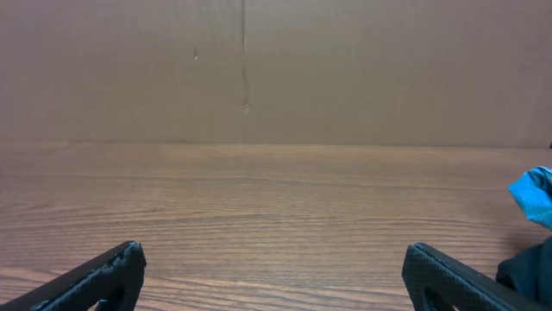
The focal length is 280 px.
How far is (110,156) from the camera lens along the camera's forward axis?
59.4 cm

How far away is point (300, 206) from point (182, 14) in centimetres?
42.6

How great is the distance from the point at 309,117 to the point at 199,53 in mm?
261

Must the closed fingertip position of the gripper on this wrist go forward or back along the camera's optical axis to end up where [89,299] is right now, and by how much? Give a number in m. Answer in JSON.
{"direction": "back", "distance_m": 0.027}

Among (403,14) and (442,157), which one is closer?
(403,14)

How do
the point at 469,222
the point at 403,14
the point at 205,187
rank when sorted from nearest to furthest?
the point at 469,222 → the point at 205,187 → the point at 403,14

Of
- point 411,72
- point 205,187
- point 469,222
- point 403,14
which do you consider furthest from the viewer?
point 411,72

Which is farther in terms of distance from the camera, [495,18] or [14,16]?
[14,16]

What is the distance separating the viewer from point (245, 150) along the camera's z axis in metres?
0.609

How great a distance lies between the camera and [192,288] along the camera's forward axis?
0.297 meters

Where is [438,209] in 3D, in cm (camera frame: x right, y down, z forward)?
(24.4, 8.1, 41.0)

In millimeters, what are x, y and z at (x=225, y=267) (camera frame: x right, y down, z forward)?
(-55, 130, 321)

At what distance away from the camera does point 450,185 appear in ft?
1.535

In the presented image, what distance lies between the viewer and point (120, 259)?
0.267ft

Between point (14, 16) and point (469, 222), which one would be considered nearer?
point (469, 222)

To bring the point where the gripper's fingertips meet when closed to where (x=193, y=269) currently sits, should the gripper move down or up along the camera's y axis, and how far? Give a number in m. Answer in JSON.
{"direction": "down", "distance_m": 0.098}

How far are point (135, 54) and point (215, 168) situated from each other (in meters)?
0.293

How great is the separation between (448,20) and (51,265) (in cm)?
72.3

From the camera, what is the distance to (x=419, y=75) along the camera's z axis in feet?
1.825

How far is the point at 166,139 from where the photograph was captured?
0.653m

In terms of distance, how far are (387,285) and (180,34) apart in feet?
1.800

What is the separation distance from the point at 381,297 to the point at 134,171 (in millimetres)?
464

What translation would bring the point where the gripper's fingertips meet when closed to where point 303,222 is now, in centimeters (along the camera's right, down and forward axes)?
(4.2, 6.0, 29.7)

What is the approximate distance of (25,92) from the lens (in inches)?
24.74

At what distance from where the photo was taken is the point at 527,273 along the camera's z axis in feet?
0.785

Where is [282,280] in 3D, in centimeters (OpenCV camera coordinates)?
(1.0, 13.7, 30.4)

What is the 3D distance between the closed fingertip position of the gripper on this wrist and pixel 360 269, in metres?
0.259
